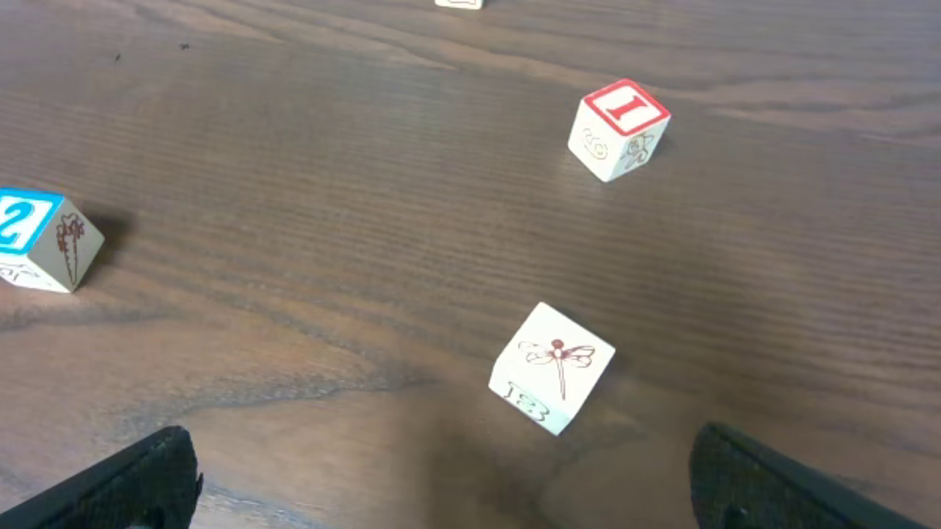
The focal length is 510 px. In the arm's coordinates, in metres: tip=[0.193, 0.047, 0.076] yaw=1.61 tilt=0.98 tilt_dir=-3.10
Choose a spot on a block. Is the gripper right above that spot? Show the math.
Block: at (30, 237)
Going straight down, the gripper lands at: (437, 523)
Offset right in the image ≈ -0.157 m
Offset up in the image ≈ 0.093 m
Image right, in the arm's axes = (cos(yaw), sin(yaw)) = (cos(1.61), sin(1.61)) = (-0.039, 0.999)
Image up, in the arm's axes = (-sin(yaw), cos(yaw)) = (-0.999, -0.039)
Move = offset right * image right + offset up * image up = -0.157 * (-0.039, 0.999) + 0.093 * (-0.999, -0.039) = (-0.087, -0.160) m
New position = tip + move = (0.193, 0.047) + (-0.087, -0.160) = (0.106, -0.113) m
Length of the move = sqrt((-0.087)^2 + (-0.160)^2) = 0.182 m
Lined up (within 0.02 m)? 0.182 >= 0.02, so no
